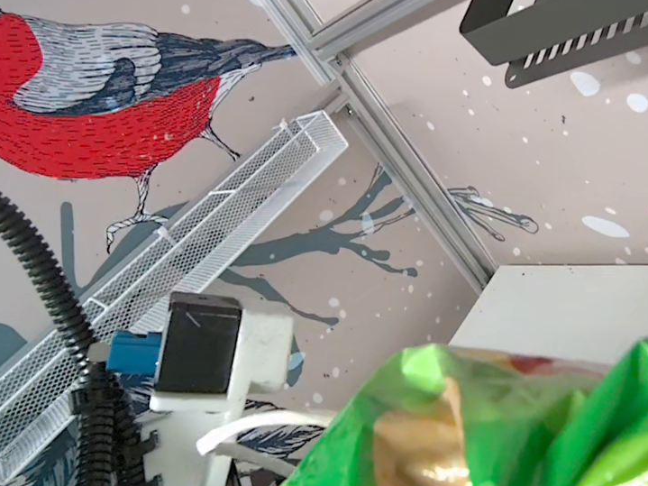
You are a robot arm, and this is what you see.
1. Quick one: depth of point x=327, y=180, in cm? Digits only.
88.4
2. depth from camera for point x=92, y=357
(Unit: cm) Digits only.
25.8
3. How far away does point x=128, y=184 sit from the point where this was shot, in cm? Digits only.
77.8
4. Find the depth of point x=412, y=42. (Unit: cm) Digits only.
75.3
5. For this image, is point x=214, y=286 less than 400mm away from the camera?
no
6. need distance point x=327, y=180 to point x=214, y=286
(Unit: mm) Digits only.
198
